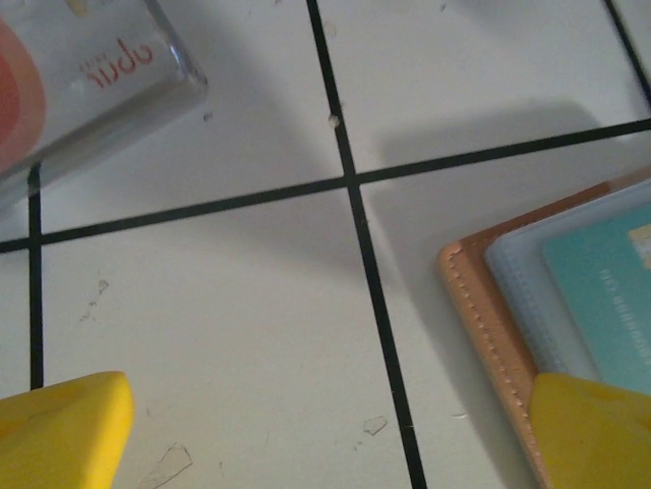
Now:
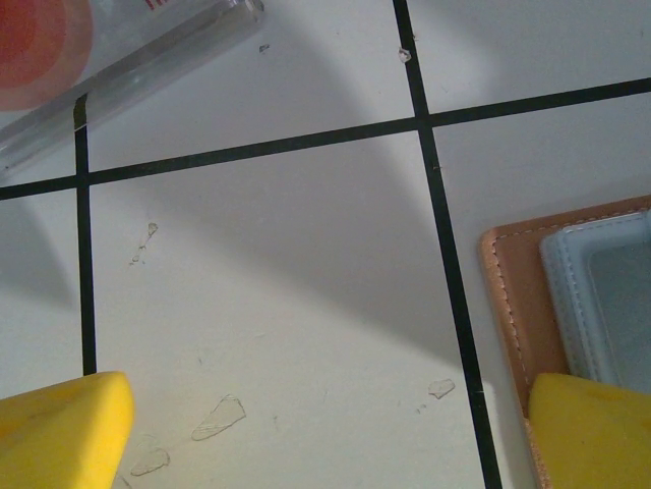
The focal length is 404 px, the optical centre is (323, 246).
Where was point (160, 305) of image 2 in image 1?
[109, 358]
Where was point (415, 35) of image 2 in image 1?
[342, 105]
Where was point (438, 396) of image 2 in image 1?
[373, 433]
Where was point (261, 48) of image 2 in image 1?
[205, 117]
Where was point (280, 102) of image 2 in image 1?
[222, 165]
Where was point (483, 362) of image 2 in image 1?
[412, 397]
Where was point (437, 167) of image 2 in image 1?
[365, 220]
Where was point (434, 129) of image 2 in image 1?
[361, 187]
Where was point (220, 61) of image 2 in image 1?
[167, 129]
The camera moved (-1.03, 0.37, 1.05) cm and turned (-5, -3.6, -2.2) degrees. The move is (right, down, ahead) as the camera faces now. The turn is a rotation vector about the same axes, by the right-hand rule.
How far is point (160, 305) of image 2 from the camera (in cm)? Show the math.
Match in image 1: (109, 358)
Lens distortion: small
Without the rotation = (109, 358) rotated by (5, 3.6, 2.2) degrees = (141, 311)
Parallax in x = 141 - 160 = -19 px
Pixels from centre = 141 - 323 = -182 px
Depth = (focal length * move right - pixels from centre * move ahead) / parallax = (404 * (-1.03) - (-182) * 1.05) / (-19) = (-416.12 - (-191.1)) / (-19) = -225.02 / (-19) = 11.8 cm
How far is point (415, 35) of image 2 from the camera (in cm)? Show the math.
Match in image 1: (342, 105)
Lens distortion: small
Without the rotation = (342, 105) rotated by (5, 3.6, 2.2) degrees = (375, 65)
Parallax in x = 375 - 415 = -40 px
Pixels from centre = 375 - 323 = 52 px
Depth = (focal length * move right - pixels from centre * move ahead) / parallax = (404 * (-1.03) - 52 * 1.05) / (-40) = (-416.12 - 54.6) / (-40) = -470.72 / (-40) = 11.8 cm
